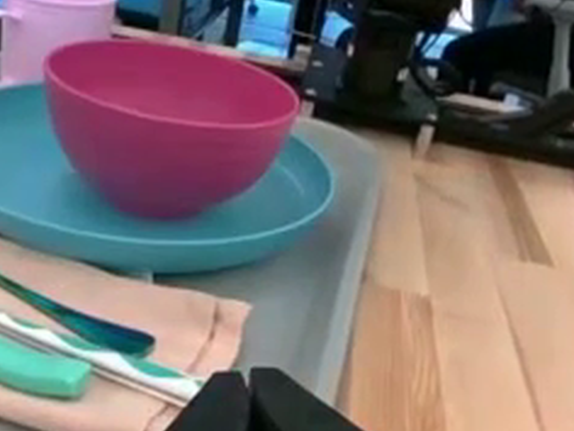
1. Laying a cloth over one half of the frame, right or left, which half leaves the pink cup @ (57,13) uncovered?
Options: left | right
right
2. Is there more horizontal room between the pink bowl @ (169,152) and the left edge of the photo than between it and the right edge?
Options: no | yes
no
